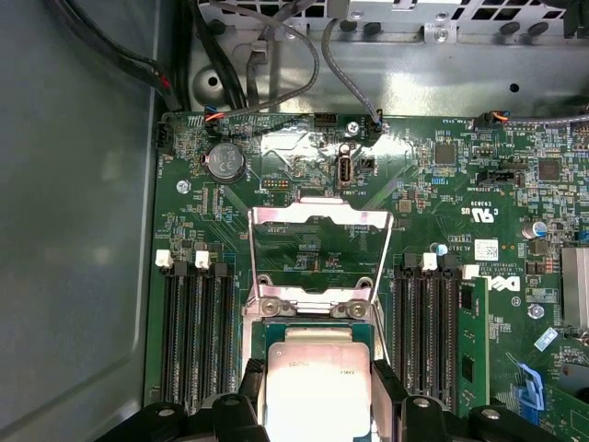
**In the real world, how wide is the round coin battery at x=225, y=163? Tell me briefly.**
Just about 2 centimeters.

**Determine whether the green board at x=443, y=192 or the chip at x=317, y=387 is closer to the camera. Tell me briefly.**
The closer one is the chip.

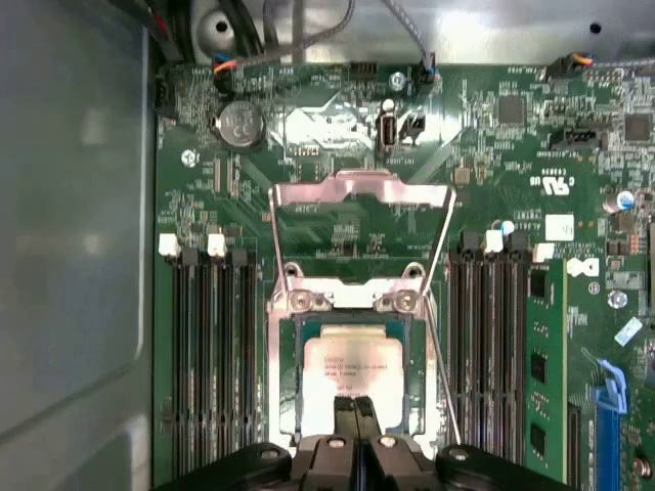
**In the real world, how wide is the round silver battery at x=237, y=125? Tell me briefly.**
Just about 2 centimeters.

